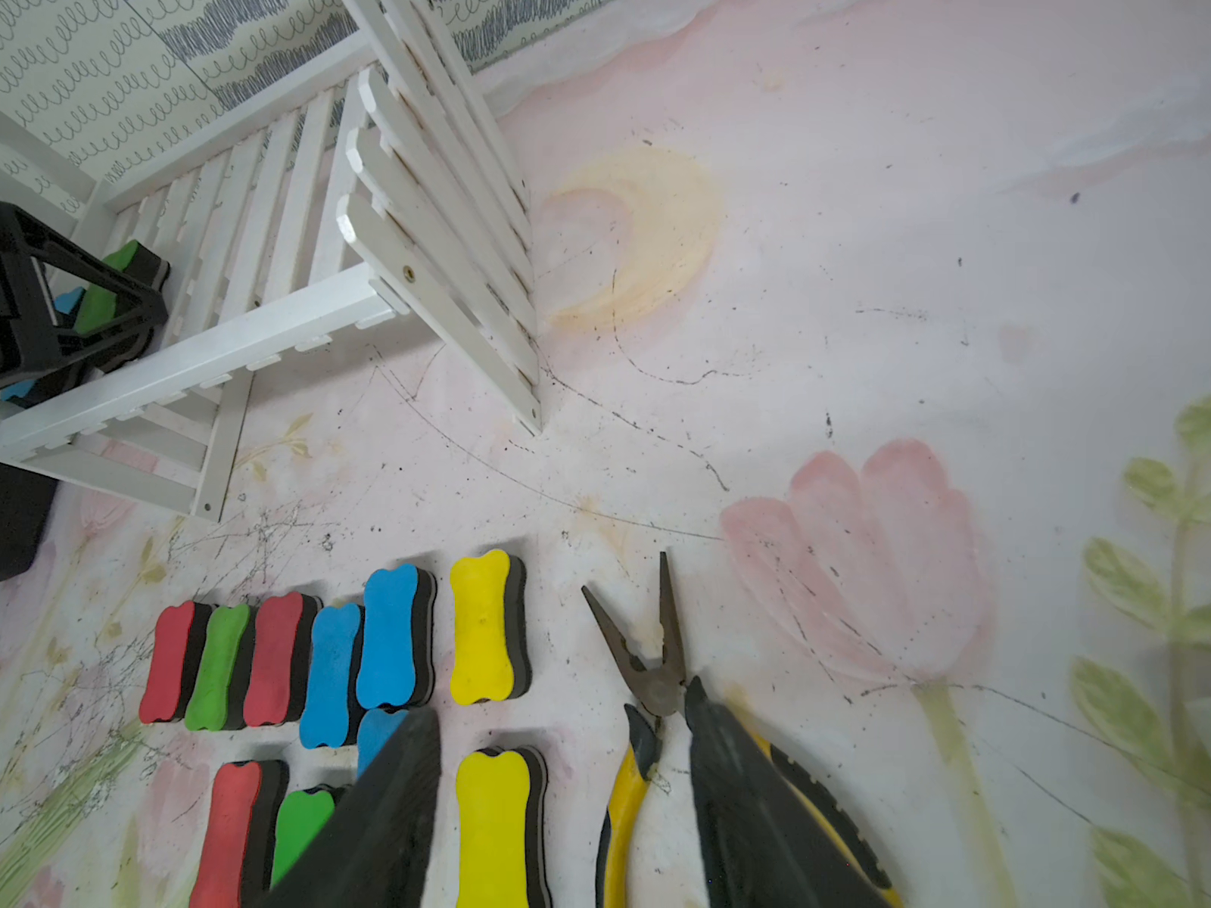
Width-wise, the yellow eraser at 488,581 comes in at 3.7 cm.
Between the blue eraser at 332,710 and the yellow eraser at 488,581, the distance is 11.4 cm.
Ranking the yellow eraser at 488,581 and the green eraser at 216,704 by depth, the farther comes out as the green eraser.
